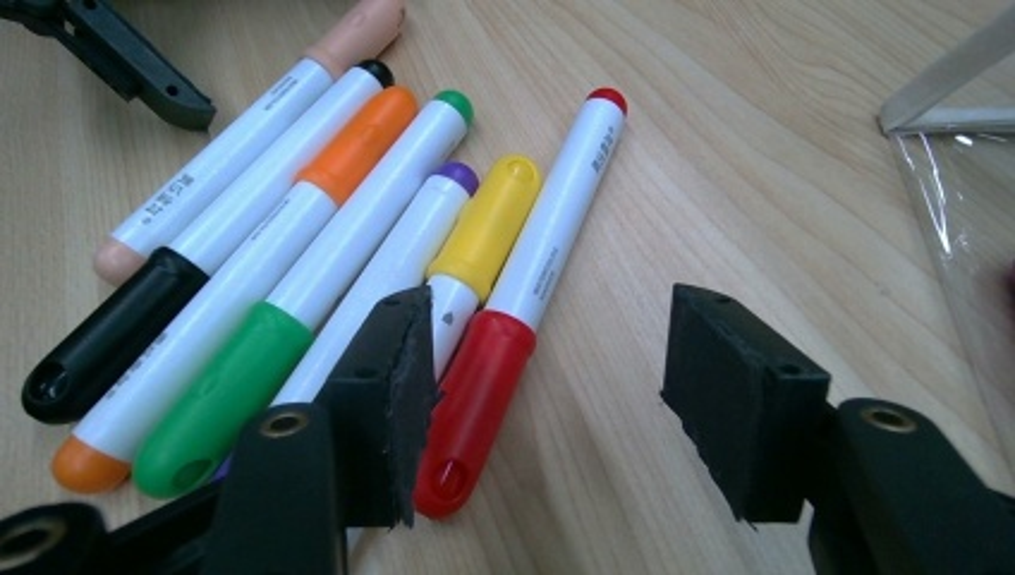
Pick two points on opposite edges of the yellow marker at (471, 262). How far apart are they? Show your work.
Actual size ~ 1.5 cm
Edges: (444, 246), (494, 275)
Apparent size = sqrt((494 - 444)**2 + (275 - 246)**2) = 58 px
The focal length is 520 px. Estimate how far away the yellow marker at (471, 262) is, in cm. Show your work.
Distance from the camera = focal length * actual size / apparent size = 520 * 1.5 / 58 = 13.4 cm
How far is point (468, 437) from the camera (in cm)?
11.2
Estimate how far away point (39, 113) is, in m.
0.177
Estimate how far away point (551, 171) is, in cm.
15.2
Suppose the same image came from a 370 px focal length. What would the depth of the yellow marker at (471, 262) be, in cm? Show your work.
Distance from the camera = focal length * actual size / apparent size = 370 * 1.5 / 58 = 9.6 cm
